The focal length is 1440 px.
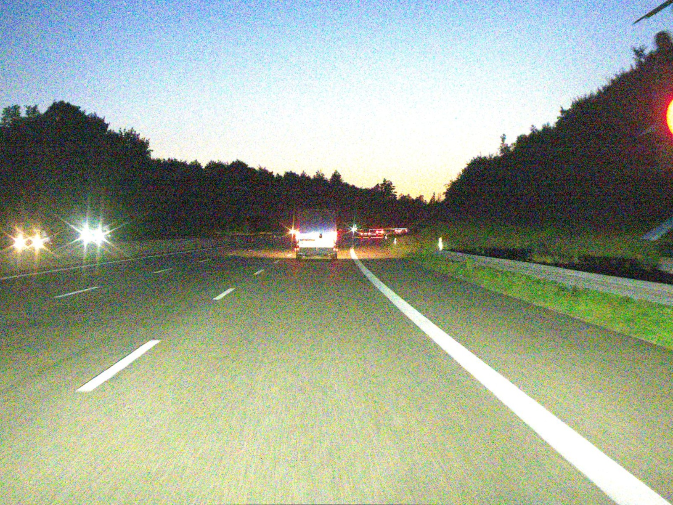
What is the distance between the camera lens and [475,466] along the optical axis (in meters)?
9.45

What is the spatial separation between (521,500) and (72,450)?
3.26 m

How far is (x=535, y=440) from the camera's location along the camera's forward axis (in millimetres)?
10568

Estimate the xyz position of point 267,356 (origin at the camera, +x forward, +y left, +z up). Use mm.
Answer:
(17367, 829, -1245)

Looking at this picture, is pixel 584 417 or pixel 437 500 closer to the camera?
pixel 437 500

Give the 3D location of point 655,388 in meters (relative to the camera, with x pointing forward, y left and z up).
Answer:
(14.22, -3.14, -1.33)

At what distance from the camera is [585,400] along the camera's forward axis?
13.1m

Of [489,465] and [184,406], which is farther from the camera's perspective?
[184,406]

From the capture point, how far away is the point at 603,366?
16482mm

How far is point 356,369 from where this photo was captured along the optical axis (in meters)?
15.6

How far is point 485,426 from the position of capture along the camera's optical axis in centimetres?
1140

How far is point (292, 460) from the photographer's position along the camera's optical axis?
949 centimetres

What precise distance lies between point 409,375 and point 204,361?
2634mm

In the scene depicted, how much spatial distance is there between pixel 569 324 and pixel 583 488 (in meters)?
15.2

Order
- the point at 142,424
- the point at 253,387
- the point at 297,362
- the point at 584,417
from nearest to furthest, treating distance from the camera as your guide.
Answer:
1. the point at 142,424
2. the point at 584,417
3. the point at 253,387
4. the point at 297,362

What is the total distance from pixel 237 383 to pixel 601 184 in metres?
54.6

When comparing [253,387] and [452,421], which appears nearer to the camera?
[452,421]

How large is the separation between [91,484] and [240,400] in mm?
4326

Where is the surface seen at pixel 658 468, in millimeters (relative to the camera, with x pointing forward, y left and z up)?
(9425, -2102, -1395)

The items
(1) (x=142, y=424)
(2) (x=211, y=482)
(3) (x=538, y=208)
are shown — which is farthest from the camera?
(3) (x=538, y=208)

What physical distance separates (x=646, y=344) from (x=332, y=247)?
1930 inches

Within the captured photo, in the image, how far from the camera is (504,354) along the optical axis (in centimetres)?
1795

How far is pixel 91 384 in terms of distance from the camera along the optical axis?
14.0 meters
